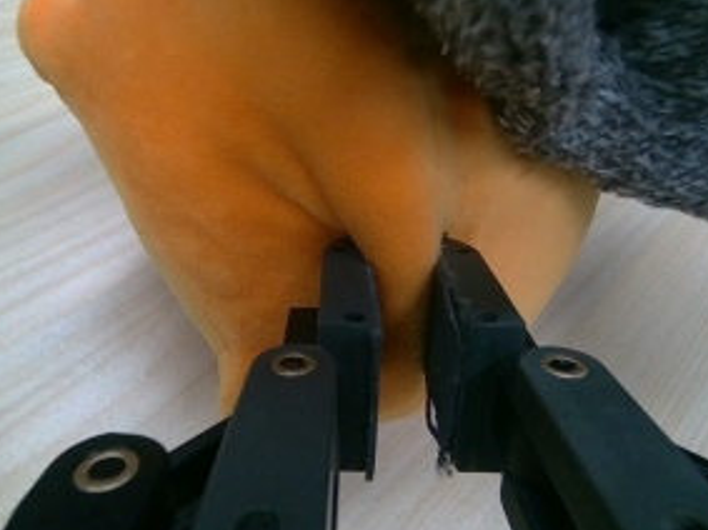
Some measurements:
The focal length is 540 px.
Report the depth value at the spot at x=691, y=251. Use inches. 9 inches
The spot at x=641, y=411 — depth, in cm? 6 centimetres
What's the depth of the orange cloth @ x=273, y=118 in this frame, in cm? 10 centimetres
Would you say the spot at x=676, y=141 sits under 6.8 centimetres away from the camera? no
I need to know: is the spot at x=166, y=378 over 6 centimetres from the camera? yes
